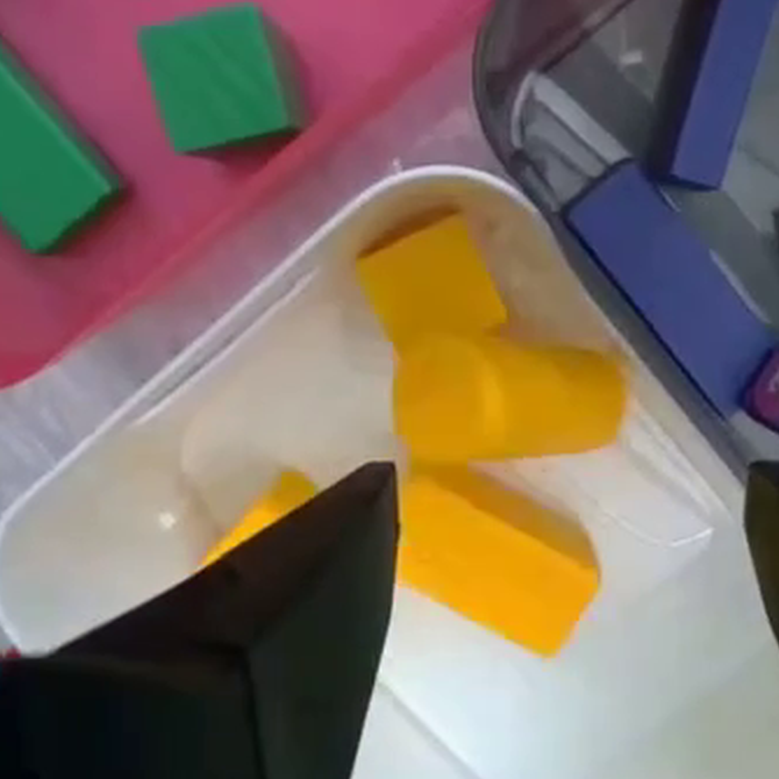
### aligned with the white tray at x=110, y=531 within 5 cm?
no

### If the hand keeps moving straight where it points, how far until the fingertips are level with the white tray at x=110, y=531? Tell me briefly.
About 6.9 cm, forward only.

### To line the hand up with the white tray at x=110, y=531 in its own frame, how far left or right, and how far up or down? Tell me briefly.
It's 11.0 cm left and 5.1 cm down.

